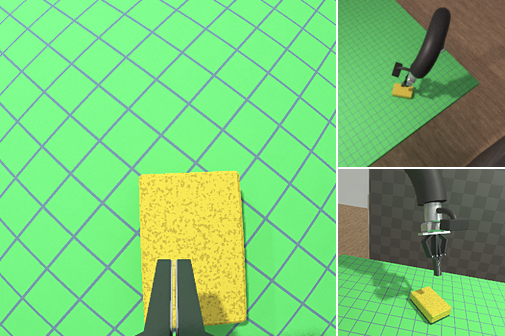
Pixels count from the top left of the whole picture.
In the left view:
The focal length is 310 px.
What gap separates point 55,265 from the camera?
22.5 cm

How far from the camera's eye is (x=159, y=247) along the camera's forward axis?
0.650 feet

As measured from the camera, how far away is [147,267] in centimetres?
19.6

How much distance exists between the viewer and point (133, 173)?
23.9cm

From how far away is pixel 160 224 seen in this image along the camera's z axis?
0.20 metres

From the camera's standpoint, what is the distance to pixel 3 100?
0.823ft

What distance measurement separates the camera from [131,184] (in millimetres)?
237

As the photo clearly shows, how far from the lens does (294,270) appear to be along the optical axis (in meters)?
0.22
